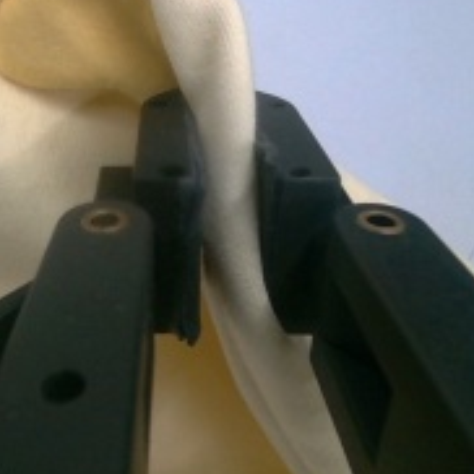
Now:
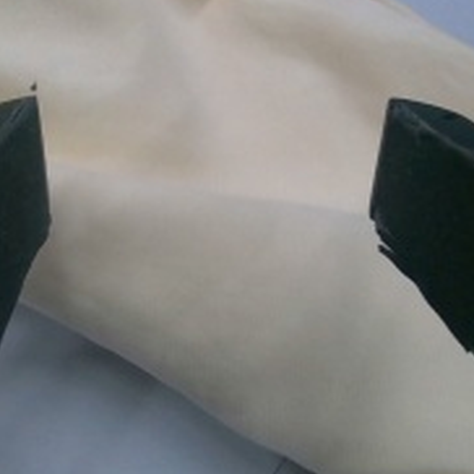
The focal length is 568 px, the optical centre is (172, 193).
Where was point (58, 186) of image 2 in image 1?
hidden
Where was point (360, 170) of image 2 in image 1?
hidden
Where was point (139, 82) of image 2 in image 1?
hidden
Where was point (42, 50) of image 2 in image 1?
[12, 209]
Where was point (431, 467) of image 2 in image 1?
out of view
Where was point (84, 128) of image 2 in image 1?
hidden
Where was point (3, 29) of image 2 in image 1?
out of view
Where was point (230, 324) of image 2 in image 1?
out of view
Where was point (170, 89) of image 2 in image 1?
hidden
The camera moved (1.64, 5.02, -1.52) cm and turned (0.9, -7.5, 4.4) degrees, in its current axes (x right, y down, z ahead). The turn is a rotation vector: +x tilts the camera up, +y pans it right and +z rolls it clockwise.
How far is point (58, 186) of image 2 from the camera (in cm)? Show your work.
Same point in image 1: hidden, so can't triangulate
Estimated depth ≈ 13.8 cm
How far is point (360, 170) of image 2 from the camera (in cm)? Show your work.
Same point in image 1: hidden, so can't triangulate
Estimated depth ≈ 18.8 cm
